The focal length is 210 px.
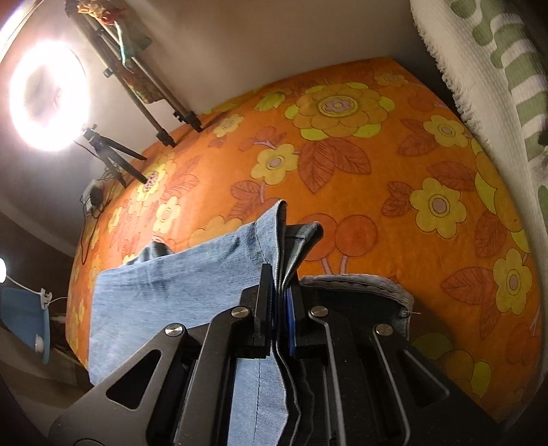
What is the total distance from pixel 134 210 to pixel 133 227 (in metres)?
0.05

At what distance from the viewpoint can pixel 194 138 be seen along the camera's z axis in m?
0.41

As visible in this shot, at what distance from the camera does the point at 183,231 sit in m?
0.28

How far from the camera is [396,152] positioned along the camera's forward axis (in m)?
0.21

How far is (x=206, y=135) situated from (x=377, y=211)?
1.147 ft

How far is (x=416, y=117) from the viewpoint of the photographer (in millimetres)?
219

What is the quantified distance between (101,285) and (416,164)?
540 millimetres

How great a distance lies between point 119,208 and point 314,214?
486mm

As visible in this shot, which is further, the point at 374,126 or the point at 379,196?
the point at 374,126

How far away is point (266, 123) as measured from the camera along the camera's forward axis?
326 millimetres

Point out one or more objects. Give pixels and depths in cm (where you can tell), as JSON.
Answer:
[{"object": "ring light", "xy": [48, 96]}, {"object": "orange flowered bed cover", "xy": [377, 165], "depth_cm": 21.3}, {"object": "pants", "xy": [370, 285]}]

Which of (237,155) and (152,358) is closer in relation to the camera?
(152,358)

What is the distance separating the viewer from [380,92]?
26.7cm

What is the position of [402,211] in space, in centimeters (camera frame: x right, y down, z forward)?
(12.4, -0.8, 17.9)

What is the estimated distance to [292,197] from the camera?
0.773ft

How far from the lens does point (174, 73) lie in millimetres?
354

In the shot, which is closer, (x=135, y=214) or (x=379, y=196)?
(x=379, y=196)

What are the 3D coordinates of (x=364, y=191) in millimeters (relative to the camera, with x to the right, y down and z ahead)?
(93, -29, 205)
